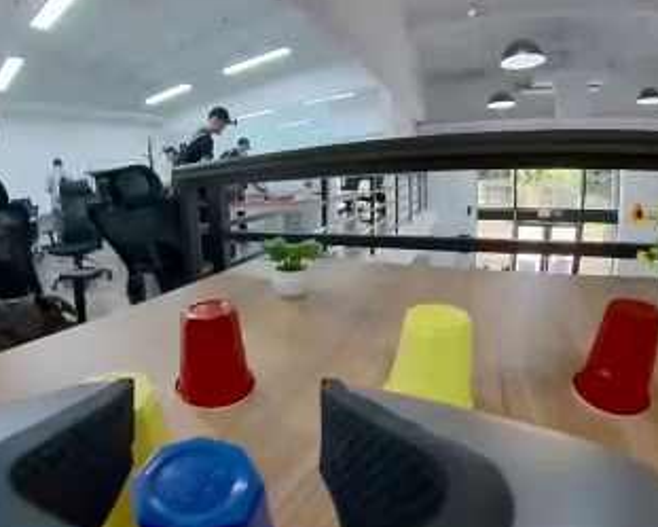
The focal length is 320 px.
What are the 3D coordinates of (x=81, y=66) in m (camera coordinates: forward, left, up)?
(3.770, 4.077, 3.449)

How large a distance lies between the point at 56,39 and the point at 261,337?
18.017ft

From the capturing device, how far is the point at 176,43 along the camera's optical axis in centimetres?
412.9

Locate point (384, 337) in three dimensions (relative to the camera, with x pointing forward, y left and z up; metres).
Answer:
(0.383, -0.065, -0.085)

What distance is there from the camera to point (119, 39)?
3444mm

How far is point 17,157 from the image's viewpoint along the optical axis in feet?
10.978

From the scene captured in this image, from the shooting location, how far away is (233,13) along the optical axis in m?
3.720

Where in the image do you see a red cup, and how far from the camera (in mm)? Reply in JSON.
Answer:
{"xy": [216, 356], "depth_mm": 245}

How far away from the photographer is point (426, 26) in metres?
4.544

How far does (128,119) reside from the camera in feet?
16.469

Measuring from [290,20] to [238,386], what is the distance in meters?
5.486

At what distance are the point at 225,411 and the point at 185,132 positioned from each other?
6482 millimetres

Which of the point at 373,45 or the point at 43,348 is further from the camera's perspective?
the point at 373,45

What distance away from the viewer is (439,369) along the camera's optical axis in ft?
0.767

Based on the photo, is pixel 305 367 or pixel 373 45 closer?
pixel 305 367

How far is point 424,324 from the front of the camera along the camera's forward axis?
239 millimetres

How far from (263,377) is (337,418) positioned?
0.742 ft

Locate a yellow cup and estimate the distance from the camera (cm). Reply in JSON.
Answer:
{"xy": [149, 420], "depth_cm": 13.2}

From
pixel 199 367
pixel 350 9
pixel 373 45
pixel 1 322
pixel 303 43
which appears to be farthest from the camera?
pixel 303 43
